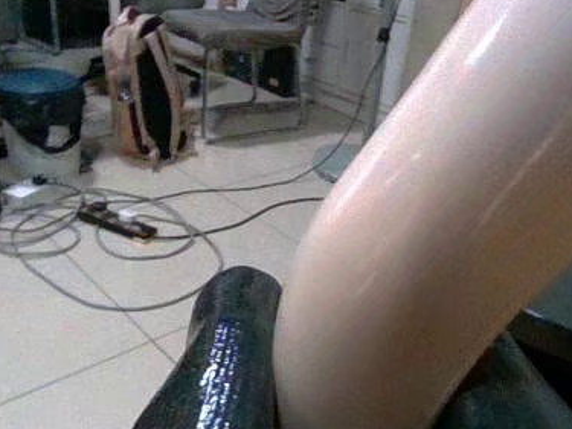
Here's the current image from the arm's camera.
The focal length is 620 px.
The estimated distance from the surface at (380, 405) to the surface at (182, 251) is 1442 mm.
The camera sees the surface at (273, 353) at a depth of 70 mm.
The camera is separated from the surface at (324, 257) by 63 mm.
The surface at (351, 406) is at a depth of 63 mm.
The range from the camera to the surface at (366, 336) is 60 mm.
